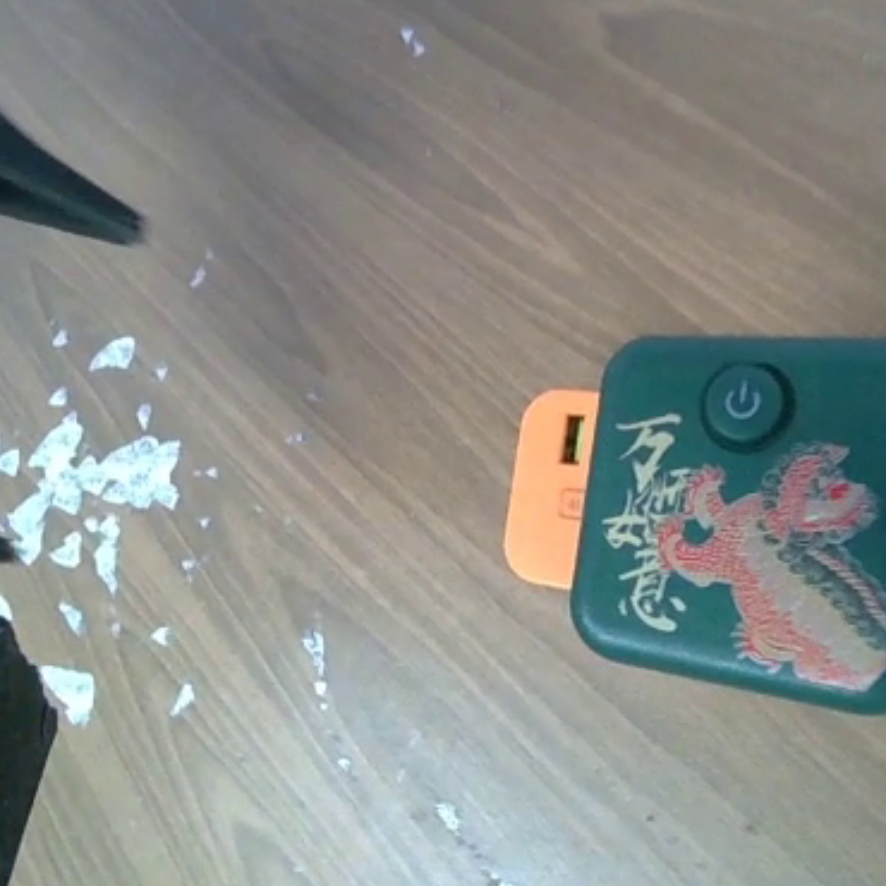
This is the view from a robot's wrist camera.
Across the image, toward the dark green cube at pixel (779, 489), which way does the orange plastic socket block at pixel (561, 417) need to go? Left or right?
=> right
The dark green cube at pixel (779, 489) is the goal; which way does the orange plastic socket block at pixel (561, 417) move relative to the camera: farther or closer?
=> closer
